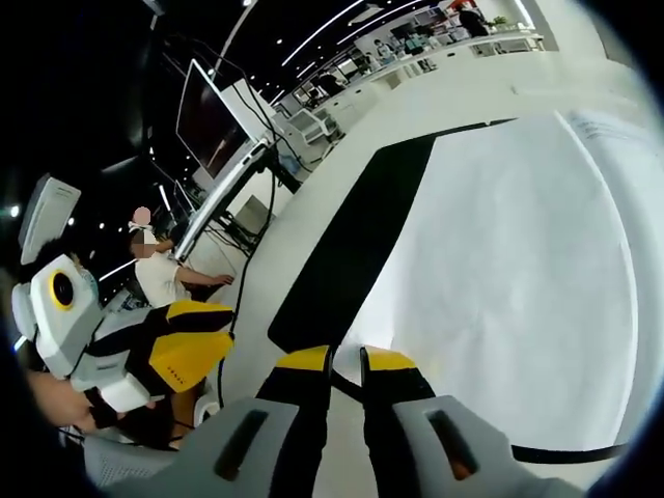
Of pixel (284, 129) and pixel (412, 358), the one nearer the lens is pixel (412, 358).
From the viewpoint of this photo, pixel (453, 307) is eleven centimetres away.
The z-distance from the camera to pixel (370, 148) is thirty-six centimetres.
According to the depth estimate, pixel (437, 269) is fourteen centimetres from the camera.
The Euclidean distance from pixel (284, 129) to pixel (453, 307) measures three hundred sixty-four centimetres.
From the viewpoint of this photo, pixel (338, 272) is twenty centimetres away.
